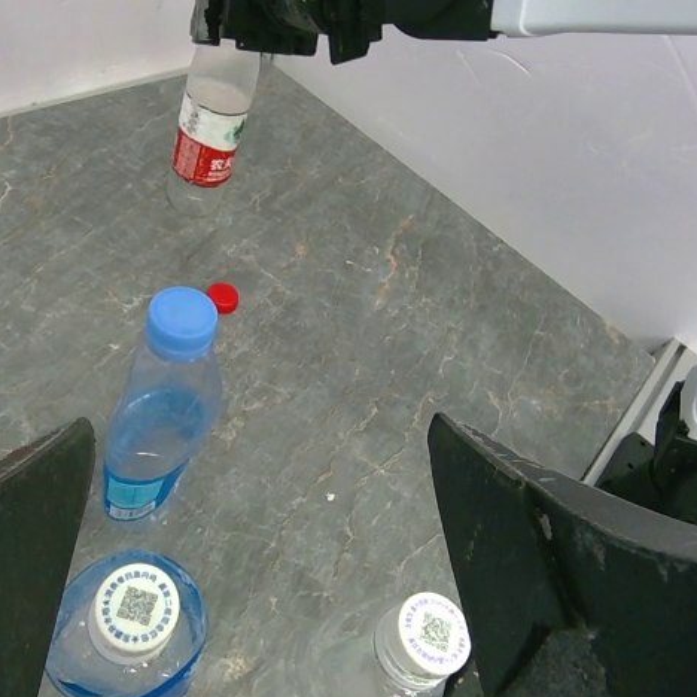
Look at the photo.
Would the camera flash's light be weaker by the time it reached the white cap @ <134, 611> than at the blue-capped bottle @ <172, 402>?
no
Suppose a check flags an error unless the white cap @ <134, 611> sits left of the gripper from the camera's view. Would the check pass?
yes
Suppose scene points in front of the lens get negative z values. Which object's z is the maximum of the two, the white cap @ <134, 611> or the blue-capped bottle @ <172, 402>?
the white cap
